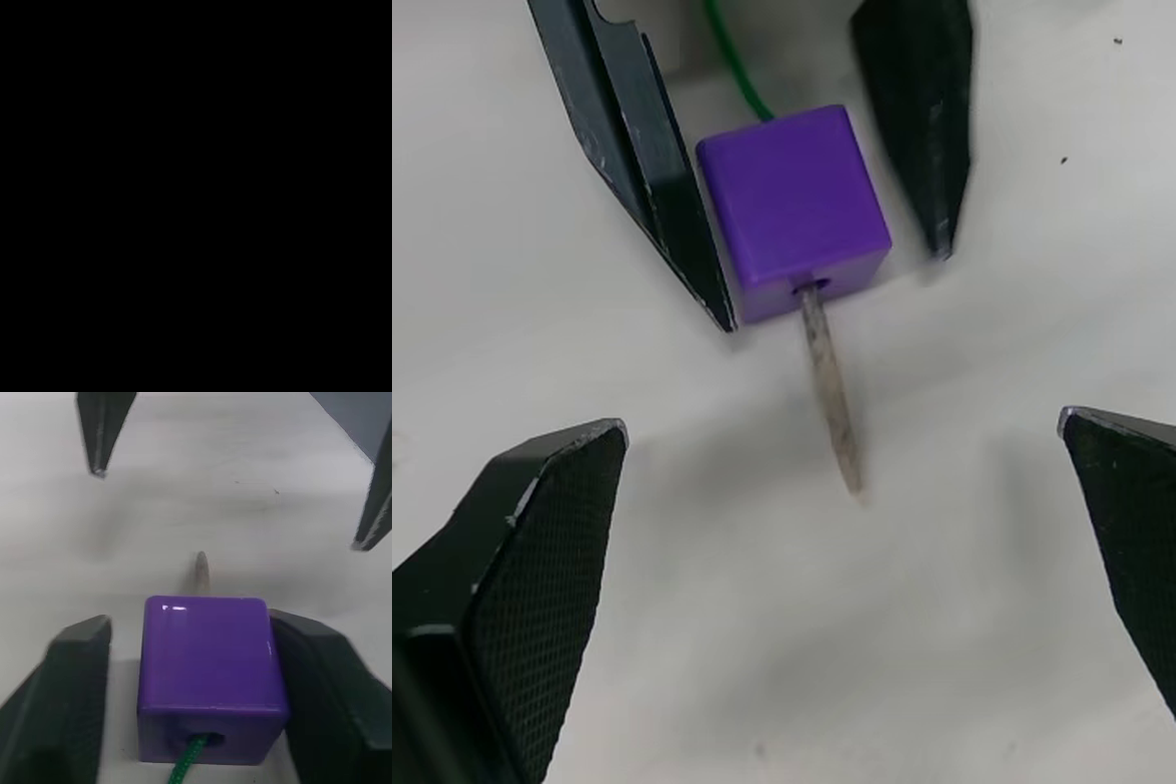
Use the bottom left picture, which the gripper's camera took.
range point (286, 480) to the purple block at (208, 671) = 4.8 inches
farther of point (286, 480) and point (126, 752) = point (286, 480)
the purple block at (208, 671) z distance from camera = 3.1 inches
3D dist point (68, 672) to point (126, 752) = 1.3 inches
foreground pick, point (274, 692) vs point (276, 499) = point (274, 692)
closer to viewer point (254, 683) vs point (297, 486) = point (254, 683)
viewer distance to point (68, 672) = 2.8 inches
